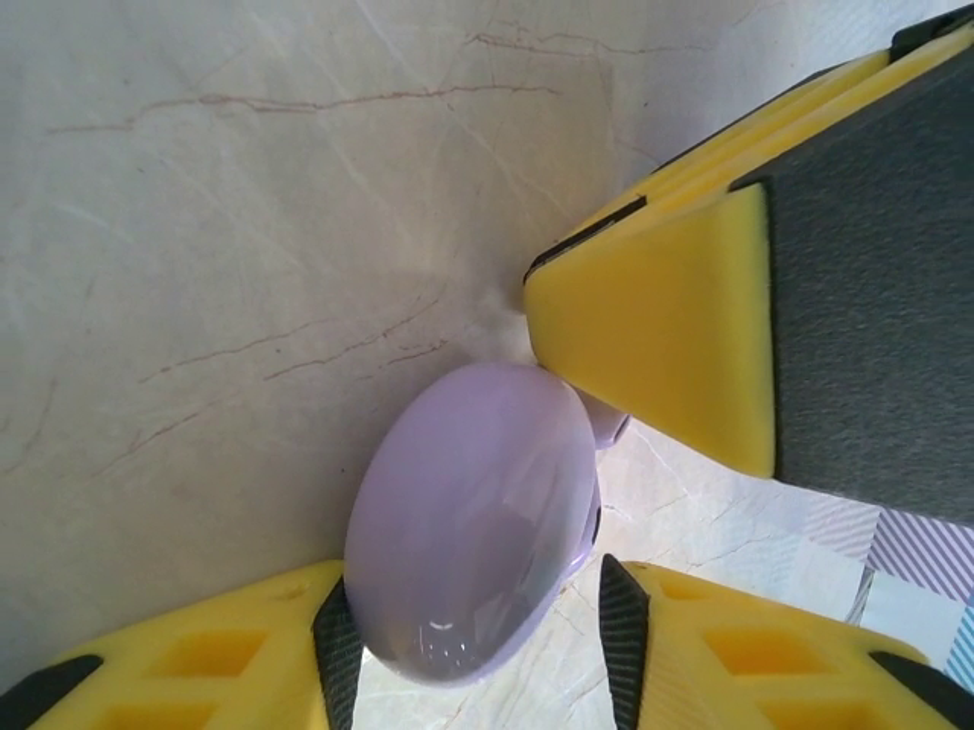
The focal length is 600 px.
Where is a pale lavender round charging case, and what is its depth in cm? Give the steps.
Position in the image: (475, 516)
Edge pixels: (373, 651), (566, 385)
Size in pixels = √((566 − 373)² + (651 − 385)²) = 329 px
Physical size ≈ 4.6 cm
Distance = focal length × physical size / size in pixels = 600 × 4.6 / 329 = 8.4 cm
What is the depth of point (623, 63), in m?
0.110
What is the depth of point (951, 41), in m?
0.065
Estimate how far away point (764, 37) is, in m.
0.147
